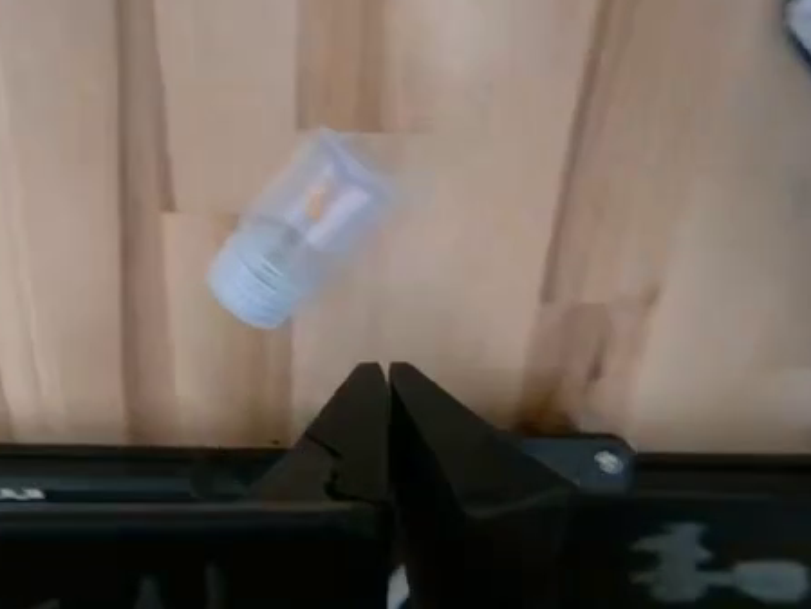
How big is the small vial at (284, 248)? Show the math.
Actual size ≈ 7.2 cm
Edge pixels: (233, 311), (360, 158)
Size in the image = √((360 − 233)² + (311 − 158)²) = 199 px
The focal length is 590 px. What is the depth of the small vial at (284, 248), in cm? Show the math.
Depth = focal length × actual size ÷ size in the image = 590 × 7.2 ÷ 199 = 21.3 cm
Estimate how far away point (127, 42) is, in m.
0.182
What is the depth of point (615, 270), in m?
0.212
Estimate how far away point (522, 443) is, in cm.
22.4
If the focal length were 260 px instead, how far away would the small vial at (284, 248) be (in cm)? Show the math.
Depth = focal length × actual size ÷ size in the image = 260 × 7.2 ÷ 199 = 9.4 cm
